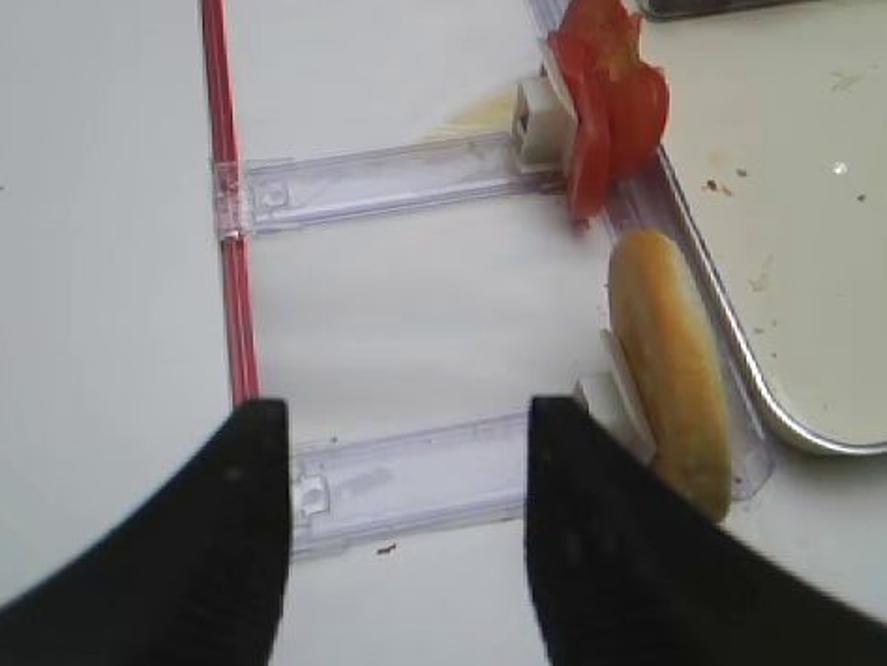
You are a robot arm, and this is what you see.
Q1. so is the red strip left of the tool tip or what
A1. yep

Q2. Tell me the along-axis distance from the gripper's tips to the red strip. [centimeters] Answer in a sentence.
A2. The fingertips would come level with the red strip after a forward move of 24.5 centimeters.

